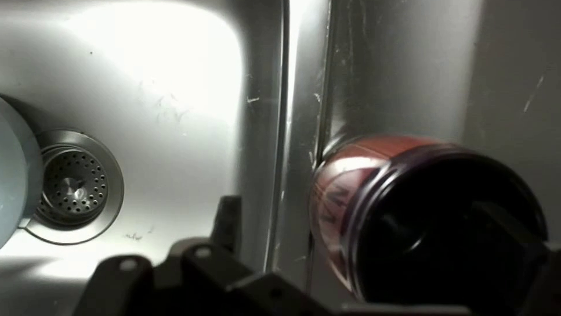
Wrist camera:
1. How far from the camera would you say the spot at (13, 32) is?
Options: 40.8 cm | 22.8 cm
40.8 cm
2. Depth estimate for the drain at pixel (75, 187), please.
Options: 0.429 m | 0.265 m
0.429 m
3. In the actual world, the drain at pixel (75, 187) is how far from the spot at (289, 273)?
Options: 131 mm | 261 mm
261 mm
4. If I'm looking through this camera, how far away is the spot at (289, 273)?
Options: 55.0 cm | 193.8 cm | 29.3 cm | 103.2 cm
29.3 cm
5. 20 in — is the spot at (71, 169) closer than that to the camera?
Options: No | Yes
Yes
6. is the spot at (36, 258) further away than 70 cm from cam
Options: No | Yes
No
